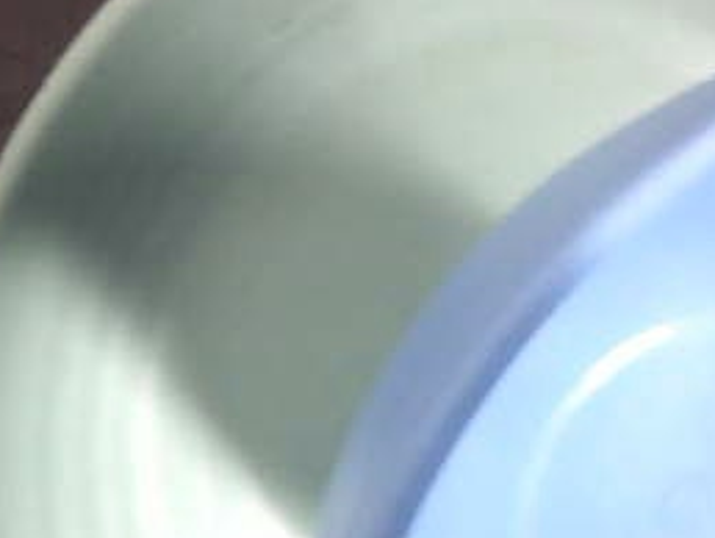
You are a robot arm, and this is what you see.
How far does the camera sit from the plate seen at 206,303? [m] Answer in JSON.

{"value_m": 0.195}

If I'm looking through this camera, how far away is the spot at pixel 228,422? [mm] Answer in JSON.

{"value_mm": 196}

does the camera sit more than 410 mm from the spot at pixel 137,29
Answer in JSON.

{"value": false}

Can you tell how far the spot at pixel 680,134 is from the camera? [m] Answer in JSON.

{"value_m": 0.100}

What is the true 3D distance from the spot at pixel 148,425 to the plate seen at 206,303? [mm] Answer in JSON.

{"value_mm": 21}

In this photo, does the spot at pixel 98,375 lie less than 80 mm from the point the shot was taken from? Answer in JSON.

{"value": false}

